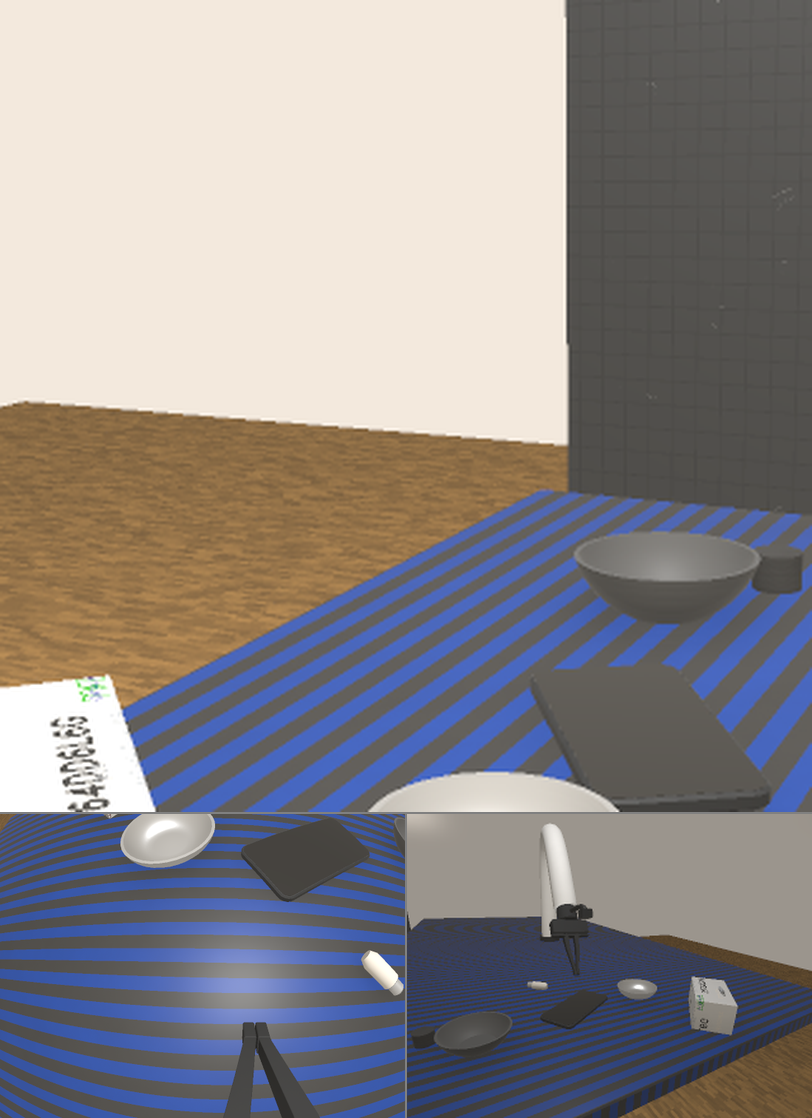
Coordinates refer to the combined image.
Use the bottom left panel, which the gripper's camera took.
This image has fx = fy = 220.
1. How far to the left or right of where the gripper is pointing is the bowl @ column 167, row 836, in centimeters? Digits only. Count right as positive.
-8.3
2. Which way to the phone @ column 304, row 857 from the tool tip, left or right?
right
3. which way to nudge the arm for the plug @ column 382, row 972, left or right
right
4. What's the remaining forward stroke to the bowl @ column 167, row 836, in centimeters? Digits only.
9.3
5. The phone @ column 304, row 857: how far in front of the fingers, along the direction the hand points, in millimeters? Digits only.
79
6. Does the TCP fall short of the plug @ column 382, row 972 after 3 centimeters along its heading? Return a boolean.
false
